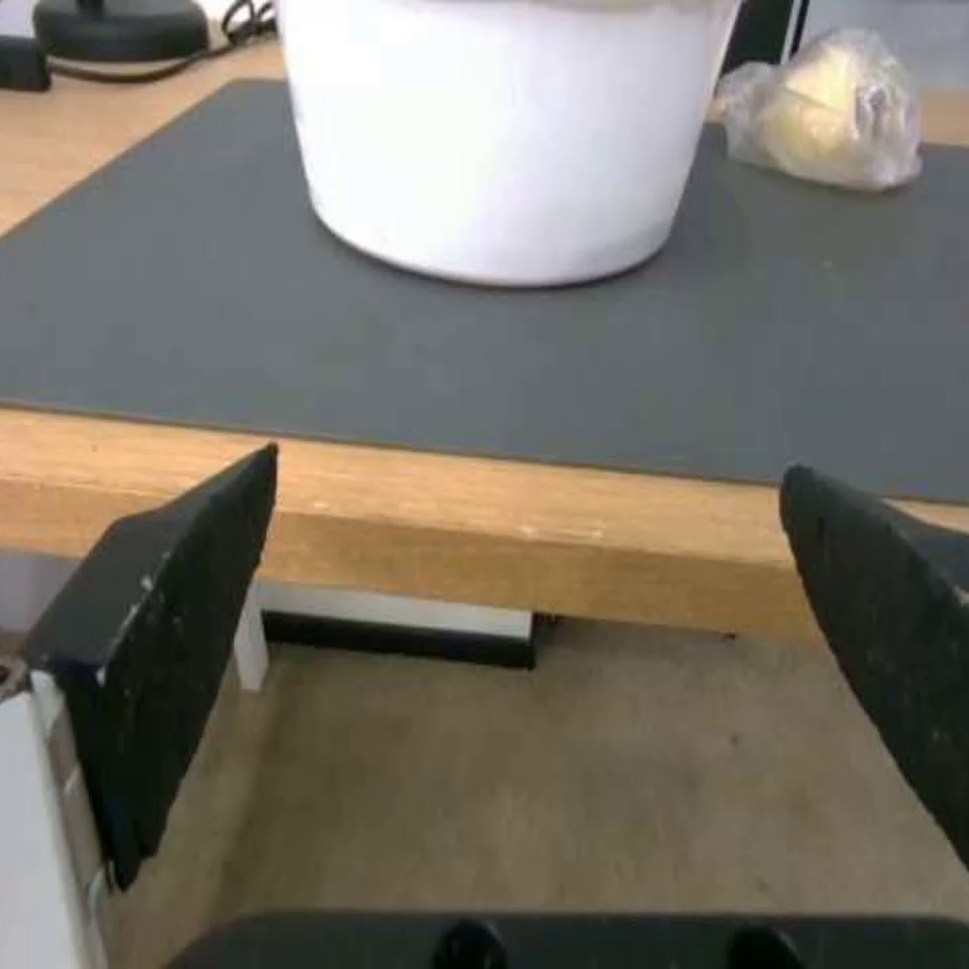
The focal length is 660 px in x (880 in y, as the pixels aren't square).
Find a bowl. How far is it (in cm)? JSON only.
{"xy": [504, 135], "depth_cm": 23.6}
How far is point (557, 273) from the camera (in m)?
0.27
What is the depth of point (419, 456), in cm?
19.7
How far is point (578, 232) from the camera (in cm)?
26.2
